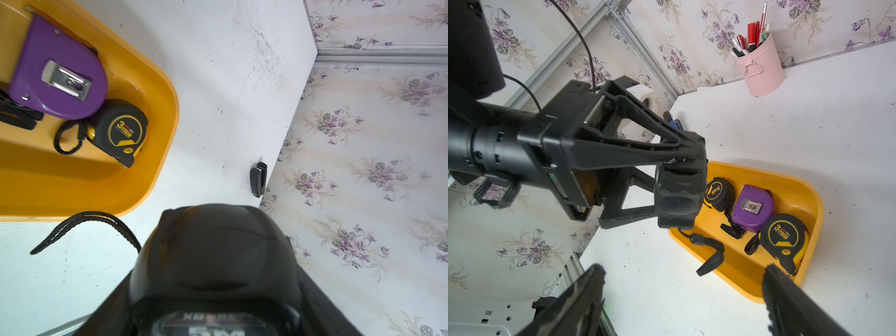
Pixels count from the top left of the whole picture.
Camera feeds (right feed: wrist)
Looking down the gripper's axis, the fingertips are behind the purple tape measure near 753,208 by 7.6 inches.
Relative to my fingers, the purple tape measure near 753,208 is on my right.
